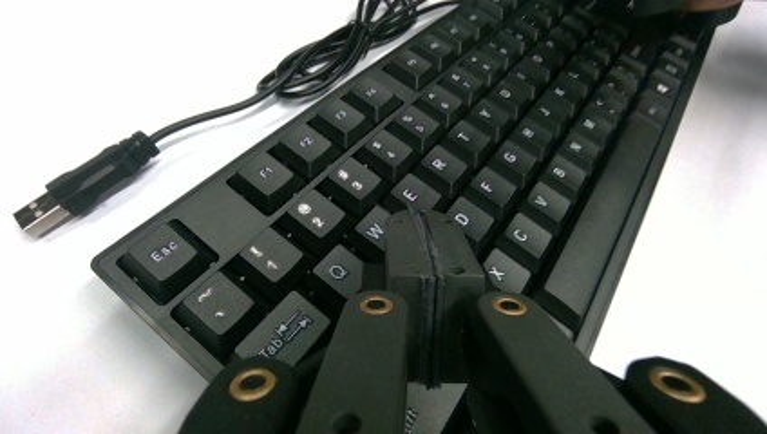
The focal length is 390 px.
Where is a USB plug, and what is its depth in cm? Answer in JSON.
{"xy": [89, 183], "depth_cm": 12.8}
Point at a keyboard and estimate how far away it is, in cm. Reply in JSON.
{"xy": [501, 127], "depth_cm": 16.2}
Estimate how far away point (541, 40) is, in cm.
20.6
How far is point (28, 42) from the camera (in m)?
0.17
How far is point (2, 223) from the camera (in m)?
0.13
